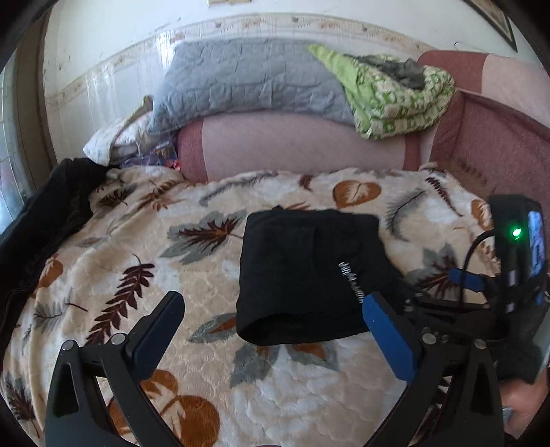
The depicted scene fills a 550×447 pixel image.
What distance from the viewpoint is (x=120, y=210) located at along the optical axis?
43.0cm

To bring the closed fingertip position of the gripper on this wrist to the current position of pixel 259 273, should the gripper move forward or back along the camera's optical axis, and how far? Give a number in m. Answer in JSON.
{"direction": "forward", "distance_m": 0.074}

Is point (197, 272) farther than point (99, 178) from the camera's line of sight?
No

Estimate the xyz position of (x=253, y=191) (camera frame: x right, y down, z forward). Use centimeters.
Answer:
(-4.5, -8.8, 47.1)

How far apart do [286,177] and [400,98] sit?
1.264ft

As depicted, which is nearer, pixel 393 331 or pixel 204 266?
pixel 393 331

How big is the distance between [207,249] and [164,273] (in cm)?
7.9

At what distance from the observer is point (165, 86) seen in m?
0.456

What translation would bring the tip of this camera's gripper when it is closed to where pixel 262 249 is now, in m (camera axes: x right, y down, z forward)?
(-0.012, -0.014, 0.107)

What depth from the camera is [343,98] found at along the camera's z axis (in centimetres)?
47.5

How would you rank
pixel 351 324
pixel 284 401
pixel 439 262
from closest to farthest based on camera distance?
pixel 284 401
pixel 351 324
pixel 439 262

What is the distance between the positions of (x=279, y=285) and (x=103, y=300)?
264mm

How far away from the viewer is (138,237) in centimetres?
34.7

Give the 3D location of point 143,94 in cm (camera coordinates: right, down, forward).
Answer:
(-56.7, -59.5, 64.9)

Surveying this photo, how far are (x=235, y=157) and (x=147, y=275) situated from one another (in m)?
0.404

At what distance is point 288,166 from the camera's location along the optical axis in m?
0.583

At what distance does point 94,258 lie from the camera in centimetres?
25.7

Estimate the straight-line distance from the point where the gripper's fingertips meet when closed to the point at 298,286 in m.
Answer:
0.067

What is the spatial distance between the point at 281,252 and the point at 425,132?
73.1cm

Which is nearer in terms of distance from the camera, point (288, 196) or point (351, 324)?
point (351, 324)

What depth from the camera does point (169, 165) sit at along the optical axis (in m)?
0.584

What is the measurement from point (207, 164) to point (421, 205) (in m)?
0.568

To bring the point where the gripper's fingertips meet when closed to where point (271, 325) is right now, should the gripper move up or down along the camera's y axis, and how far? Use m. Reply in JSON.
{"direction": "down", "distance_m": 0.065}

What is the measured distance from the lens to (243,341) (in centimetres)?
20.3

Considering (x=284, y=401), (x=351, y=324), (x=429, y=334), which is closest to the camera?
(x=429, y=334)

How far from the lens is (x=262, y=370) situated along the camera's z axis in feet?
0.576

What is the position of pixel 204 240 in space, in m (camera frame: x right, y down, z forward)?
(-0.116, 0.016, 0.340)
